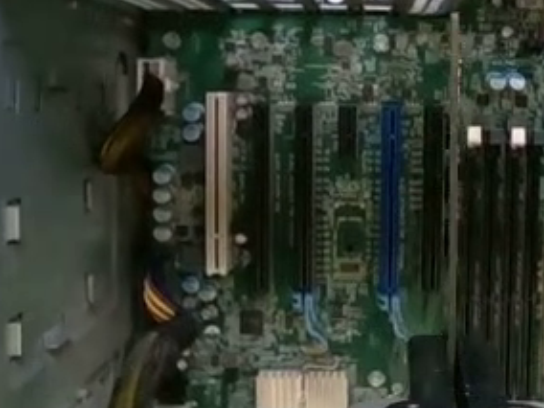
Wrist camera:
Of the spot at pixel [68, 340] and the spot at pixel [179, 249], the camera is closer to the spot at pixel [68, 340].
Of the spot at pixel [12, 249] and the spot at pixel [226, 366], the lower depth value goes to the spot at pixel [12, 249].
In the real scene, the spot at pixel [179, 249] and the spot at pixel [54, 94] are separated by 11 cm, point to point.
Of the spot at pixel [416, 249] and the spot at pixel [54, 94], the shallower in depth is the spot at pixel [54, 94].
From where the picture was taken, the spot at pixel [148, 280] is about 36 cm away.
The segment joining the spot at pixel [12, 249] and the spot at pixel [226, 366] has a length of 15 cm.
A string stretched from the spot at pixel [148, 280] to the spot at pixel [416, 249] would measure 13 cm.
